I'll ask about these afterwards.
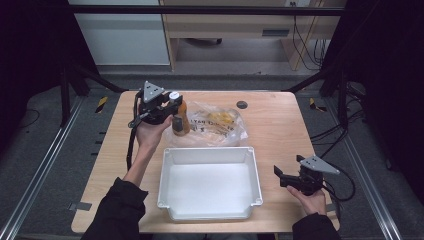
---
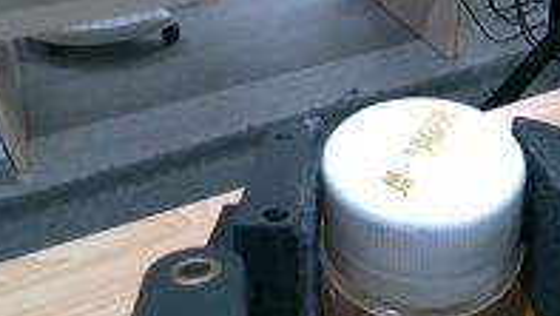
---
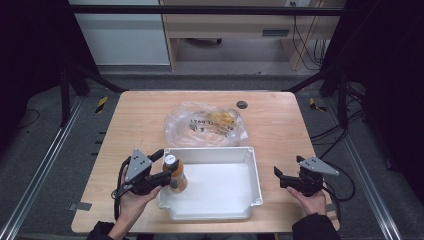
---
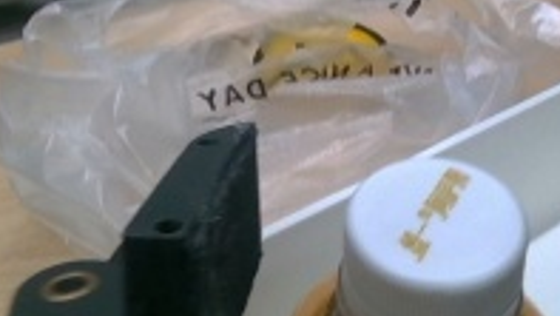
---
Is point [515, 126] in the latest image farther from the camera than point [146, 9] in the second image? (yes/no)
No
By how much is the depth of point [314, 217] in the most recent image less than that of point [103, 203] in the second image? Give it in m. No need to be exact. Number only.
1.17
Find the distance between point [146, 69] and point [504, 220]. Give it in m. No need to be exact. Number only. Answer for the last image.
0.25
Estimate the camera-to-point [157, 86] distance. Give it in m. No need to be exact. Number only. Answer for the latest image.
0.31
